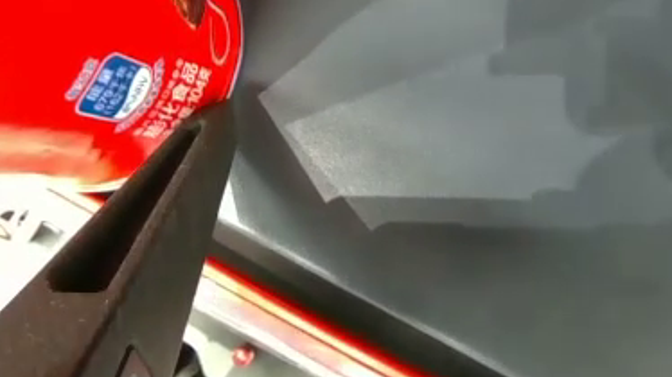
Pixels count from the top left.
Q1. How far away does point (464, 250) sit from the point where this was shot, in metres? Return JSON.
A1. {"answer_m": 0.127}

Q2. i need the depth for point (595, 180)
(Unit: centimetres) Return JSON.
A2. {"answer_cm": 12.4}

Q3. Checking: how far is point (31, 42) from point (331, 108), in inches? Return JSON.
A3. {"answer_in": 2.5}

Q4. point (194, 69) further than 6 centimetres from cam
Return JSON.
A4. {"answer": true}

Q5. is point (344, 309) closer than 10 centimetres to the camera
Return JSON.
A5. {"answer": false}

